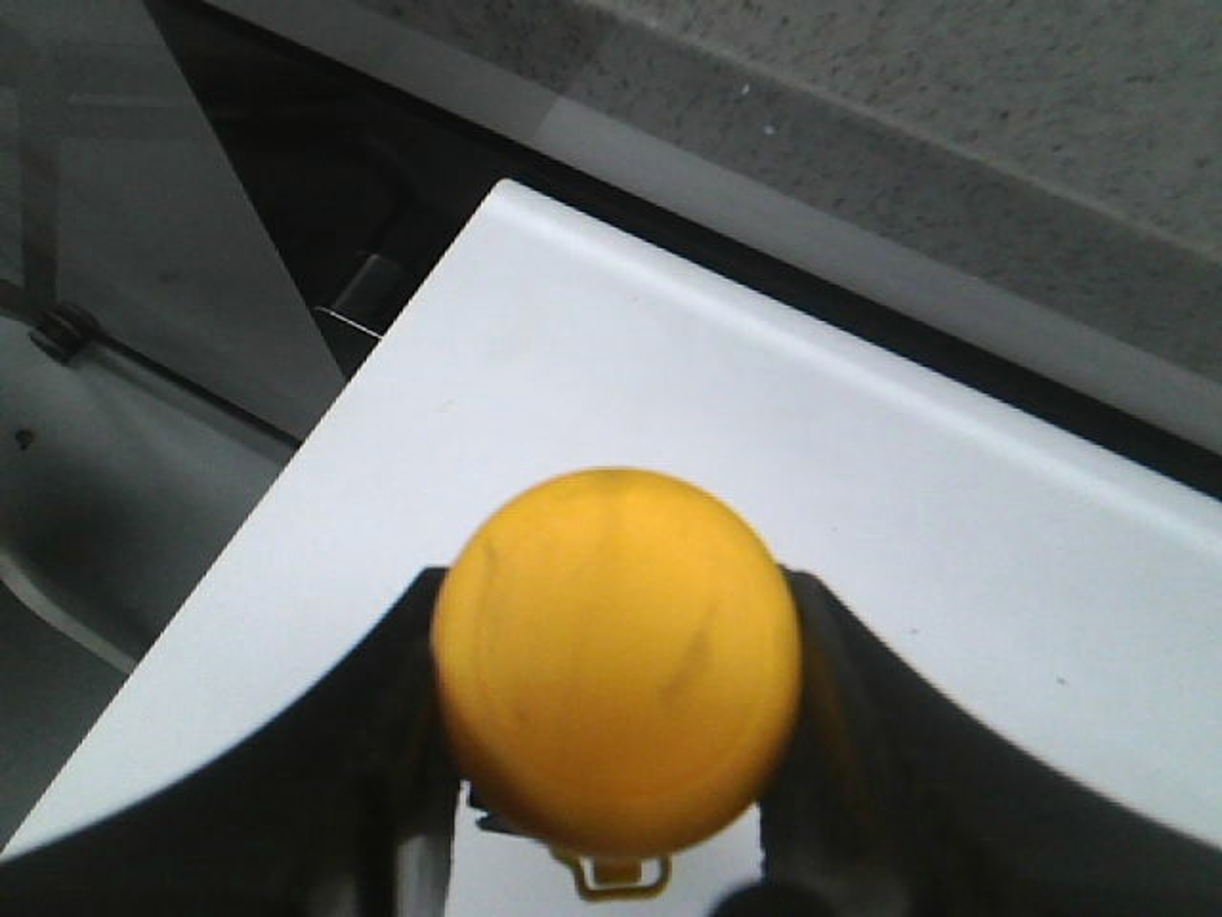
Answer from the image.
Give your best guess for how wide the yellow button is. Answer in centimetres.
3.8

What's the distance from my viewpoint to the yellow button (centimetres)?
9.7

